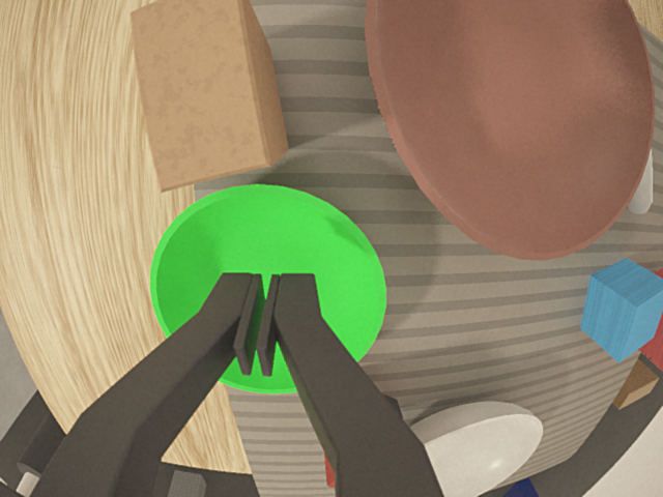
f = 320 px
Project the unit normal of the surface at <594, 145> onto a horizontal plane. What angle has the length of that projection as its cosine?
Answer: Approx. 52°
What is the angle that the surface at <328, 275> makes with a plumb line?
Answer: Approx. 68°
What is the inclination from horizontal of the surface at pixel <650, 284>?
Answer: Approx. 90°
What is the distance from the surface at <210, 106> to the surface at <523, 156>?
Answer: Approx. 133 millimetres
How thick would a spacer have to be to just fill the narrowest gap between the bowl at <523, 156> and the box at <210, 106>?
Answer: Approx. 28 millimetres
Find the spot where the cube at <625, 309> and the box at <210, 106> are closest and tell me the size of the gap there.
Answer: Approx. 198 millimetres
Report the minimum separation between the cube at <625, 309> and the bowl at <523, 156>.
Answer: Approx. 64 millimetres
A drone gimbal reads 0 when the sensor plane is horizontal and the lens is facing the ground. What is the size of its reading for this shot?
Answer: Approx. 21°
